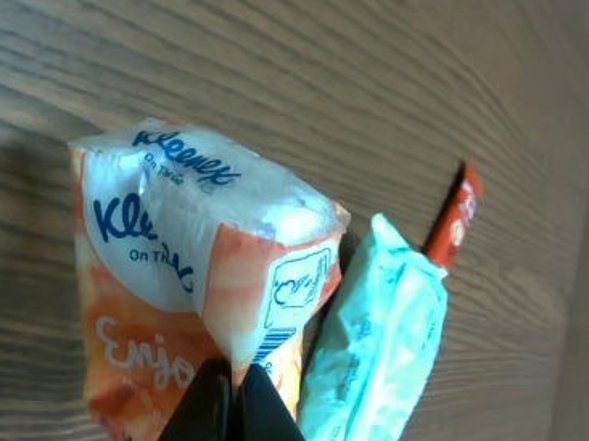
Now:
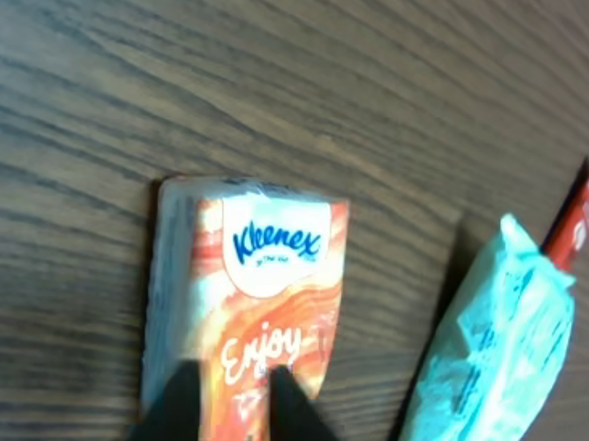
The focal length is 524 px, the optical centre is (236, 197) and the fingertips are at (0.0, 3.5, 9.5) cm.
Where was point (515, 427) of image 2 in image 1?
[399, 411]
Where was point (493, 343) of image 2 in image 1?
[370, 333]
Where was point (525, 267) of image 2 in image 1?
[398, 262]
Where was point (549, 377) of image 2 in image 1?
[427, 362]
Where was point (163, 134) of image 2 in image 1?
[24, 143]
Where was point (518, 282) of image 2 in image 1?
[392, 275]
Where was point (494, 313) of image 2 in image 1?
[370, 304]
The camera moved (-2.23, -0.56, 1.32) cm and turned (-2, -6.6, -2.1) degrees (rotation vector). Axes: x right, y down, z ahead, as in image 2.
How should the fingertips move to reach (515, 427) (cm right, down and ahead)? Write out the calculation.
Same point in image 1: (399, 411)
Lens distortion: small
Corrected for the turn = (399, 411) rotated by (2, 6.6, 2.1) degrees = (457, 406)
Parallax in x = 457 - 515 = -58 px
Pixels from centre = 457 - 236 = 221 px
Depth = (focal length * move right - pixels from centre * move ahead) / parallax = (524 * (-2.23) - 221 * 1.32) / (-58) = (-1168.52 - 291.72) / (-58) = -1460.24 / (-58) = 25.2 cm
Right of the camera ≈ 13.6 cm
Down from the camera ≈ 11.2 cm
From the fingertips = (right, down, depth) - fingertips = (13.6, 11.2, 25.2) - (0.0, 3.5, 9.5) = (13.6, 7.7, 15.7) cm
Is that point where the fingertips would close? no
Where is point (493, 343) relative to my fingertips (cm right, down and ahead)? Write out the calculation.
Same point in image 1: (370, 333)
Lens distortion: small
Corrected for the turn = (370, 333) rotated by (2, 6.6, 2.1) degrees = (430, 324)
Parallax in x = 430 - 493 = -63 px
Pixels from centre = 430 - 236 = 194 px
Depth = (focal length * move right - pixels from centre * move ahead) / parallax = (524 * (-2.23) - 194 * 1.32) / (-63) = (-1168.52 - 256.08) / (-63) = -1424.6 / (-63) = 22.6 cm
Right of the camera = (x - centre x) * depth / focal length = (493 - 236) * 22.6 / 524 = 11.1 cm
Down from the camera = (y - centre y) * depth / focal length = (343 - 197) * 22.6 / 524 = 6.3 cm
From the fingertips = (right, down, depth) - fingertips = (11.1, 6.3, 22.6) - (0.0, 3.5, 9.5) = (11.1, 2.8, 13.1) cm
Is that point where the fingertips would close? no
